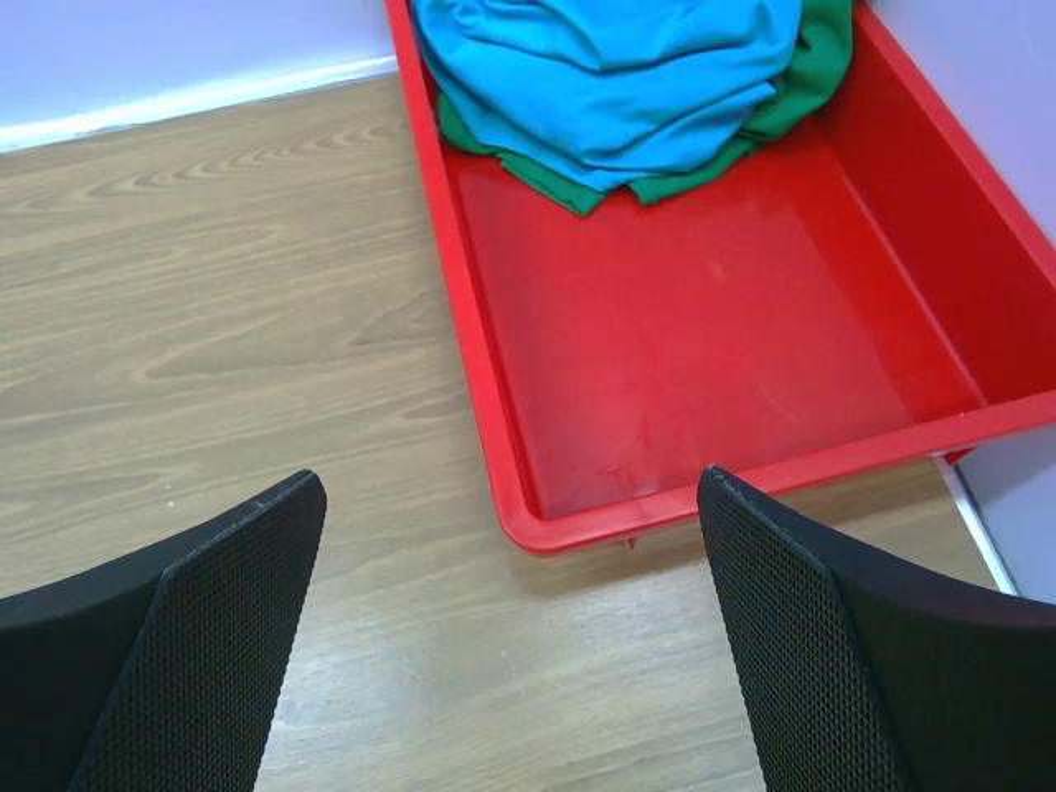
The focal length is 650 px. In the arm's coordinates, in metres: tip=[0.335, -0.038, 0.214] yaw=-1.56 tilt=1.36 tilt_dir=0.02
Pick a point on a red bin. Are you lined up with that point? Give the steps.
Red bin: at (710, 330)
Going straight down, the gripper lands at: (551, 624)
Gap right in the image: about 0.101 m
Gap up in the image: about 0.167 m
Image right, in the arm's axes = (cos(yaw), sin(yaw)) = (cos(-1.56), sin(-1.56)) = (0.011, -1.000)
Image up, in the arm's axes = (-sin(yaw), cos(yaw)) = (1.000, 0.011)
Move = gap right * image right + gap up * image up = 0.101 * (0.011, -1.000) + 0.167 * (1.000, 0.011) = (0.168, -0.099) m
Goal = tip + move = (0.335, -0.038) + (0.168, -0.099) = (0.503, -0.137) m
Length of the move = sqrt(0.168^2 + (-0.099)^2) = 0.195 m
Lined up (within 0.02 m)? 0.195 >= 0.02, so no
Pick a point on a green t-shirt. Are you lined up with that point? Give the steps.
Green t-shirt: at (528, 165)
Going straight down, the gripper lands at: (551, 624)
Gap right in the image: about -0.007 m
Gap up in the image: about 0.299 m
Image right, in the arm's axes = (cos(yaw), sin(yaw)) = (cos(-1.56), sin(-1.56)) = (0.011, -1.000)
Image up, in the arm's axes = (-sin(yaw), cos(yaw)) = (1.000, 0.011)
Move = gap right * image right + gap up * image up = -0.007 * (0.011, -1.000) + 0.299 * (1.000, 0.011) = (0.299, 0.010) m
Goal = tip + move = (0.335, -0.038) + (0.299, 0.010) = (0.634, -0.028) m
Length of the move = sqrt(0.299^2 + 0.010^2) = 0.299 m
Lined up (within 0.02 m)? 0.299 >= 0.02, so no
